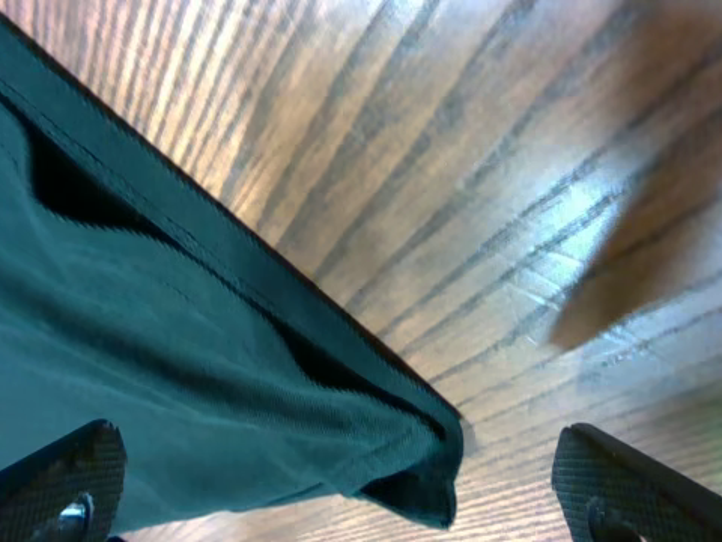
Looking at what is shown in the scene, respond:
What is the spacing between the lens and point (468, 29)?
7.2 centimetres

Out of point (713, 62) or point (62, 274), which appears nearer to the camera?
point (713, 62)

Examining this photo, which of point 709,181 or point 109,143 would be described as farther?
point 109,143

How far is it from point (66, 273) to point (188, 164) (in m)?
0.07

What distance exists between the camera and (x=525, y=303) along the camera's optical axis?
101 millimetres

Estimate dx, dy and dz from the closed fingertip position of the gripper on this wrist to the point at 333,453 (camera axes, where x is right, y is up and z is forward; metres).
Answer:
(-0.004, -0.024, 0.062)

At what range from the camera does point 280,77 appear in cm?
8.6

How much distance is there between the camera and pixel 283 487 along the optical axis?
0.19 m

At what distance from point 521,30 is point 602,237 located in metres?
0.04

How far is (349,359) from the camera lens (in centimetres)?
12.8

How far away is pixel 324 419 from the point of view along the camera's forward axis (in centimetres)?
14.4

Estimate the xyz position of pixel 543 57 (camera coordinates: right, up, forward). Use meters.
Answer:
(0.026, 0.031, 0.071)

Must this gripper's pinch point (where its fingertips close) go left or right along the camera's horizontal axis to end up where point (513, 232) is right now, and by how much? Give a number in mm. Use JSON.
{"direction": "right", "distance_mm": 33}

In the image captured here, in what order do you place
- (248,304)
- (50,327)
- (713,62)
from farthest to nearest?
(50,327) > (248,304) > (713,62)

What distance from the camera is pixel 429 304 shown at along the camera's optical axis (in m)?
0.11

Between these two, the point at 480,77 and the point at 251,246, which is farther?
the point at 251,246

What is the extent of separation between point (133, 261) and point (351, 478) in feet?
0.31

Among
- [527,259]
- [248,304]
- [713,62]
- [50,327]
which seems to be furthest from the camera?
[50,327]

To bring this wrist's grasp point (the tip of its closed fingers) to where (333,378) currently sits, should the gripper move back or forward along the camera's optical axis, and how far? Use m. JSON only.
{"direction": "forward", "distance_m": 0.039}

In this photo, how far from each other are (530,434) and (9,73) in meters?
0.15

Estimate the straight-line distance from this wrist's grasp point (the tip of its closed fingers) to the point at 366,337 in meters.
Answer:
0.04

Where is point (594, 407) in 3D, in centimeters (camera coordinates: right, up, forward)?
(5.4, -3.1, 11.5)

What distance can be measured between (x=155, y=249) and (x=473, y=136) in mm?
83

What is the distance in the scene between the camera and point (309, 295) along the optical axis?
11.9 cm

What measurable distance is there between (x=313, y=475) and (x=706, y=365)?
0.12 metres

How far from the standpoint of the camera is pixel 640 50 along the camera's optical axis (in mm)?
67

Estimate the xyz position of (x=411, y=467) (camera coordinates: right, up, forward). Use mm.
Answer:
(15, -58, 144)
